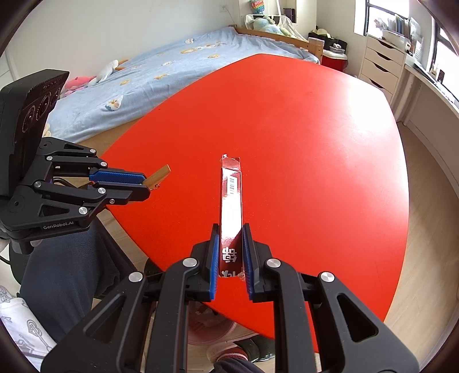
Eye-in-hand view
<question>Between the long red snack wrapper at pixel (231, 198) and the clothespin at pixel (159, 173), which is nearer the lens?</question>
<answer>The long red snack wrapper, by the look of it.</answer>
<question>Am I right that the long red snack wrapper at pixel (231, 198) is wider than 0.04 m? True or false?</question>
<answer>False</answer>
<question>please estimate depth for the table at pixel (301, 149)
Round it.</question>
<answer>The camera is 0.24 m from the table at pixel (301, 149).</answer>
